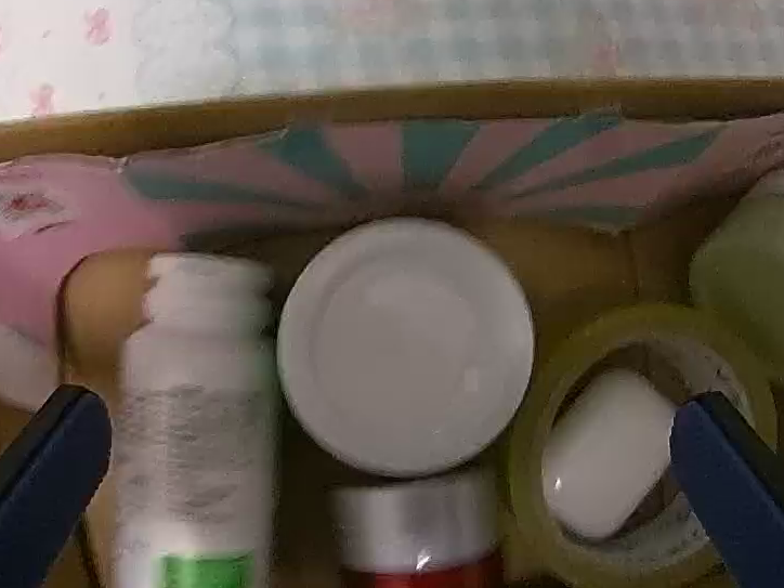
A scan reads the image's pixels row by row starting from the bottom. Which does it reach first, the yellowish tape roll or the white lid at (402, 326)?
The yellowish tape roll.

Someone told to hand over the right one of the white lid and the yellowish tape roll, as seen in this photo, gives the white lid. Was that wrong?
Yes.

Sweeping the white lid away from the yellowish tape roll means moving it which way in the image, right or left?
Left.

